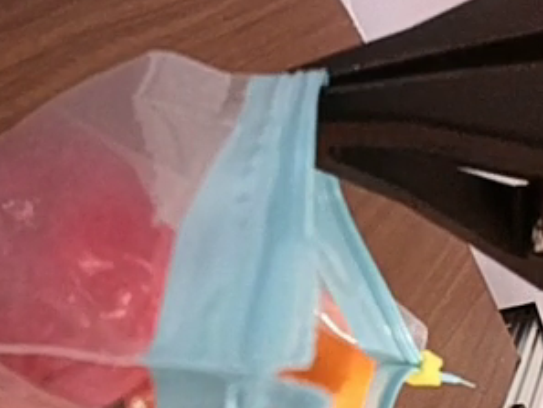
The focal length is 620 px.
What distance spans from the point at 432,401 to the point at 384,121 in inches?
14.92

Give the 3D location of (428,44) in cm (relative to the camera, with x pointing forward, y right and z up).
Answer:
(10.9, 2.9, 2.9)

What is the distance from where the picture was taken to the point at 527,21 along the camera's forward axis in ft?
0.33

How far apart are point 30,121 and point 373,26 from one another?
38.4 cm

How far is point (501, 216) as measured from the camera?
0.13m

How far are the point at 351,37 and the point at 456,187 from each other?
39.4 centimetres

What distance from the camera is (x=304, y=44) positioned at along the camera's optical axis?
0.45 meters

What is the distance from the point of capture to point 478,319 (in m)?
0.52

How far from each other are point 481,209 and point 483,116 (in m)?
0.04

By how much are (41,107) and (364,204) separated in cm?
24.8

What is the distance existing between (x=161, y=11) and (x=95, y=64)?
6.7 centimetres

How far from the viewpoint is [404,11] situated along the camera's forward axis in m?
0.54

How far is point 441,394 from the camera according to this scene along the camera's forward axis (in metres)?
0.45

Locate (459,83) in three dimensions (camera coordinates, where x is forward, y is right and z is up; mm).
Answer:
(104, 33, 21)

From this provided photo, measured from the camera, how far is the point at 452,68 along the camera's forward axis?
10.9 cm

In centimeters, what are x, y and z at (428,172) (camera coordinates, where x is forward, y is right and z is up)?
(13.3, 3.5, 0.7)

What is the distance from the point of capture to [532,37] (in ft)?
0.33

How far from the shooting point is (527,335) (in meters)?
0.60
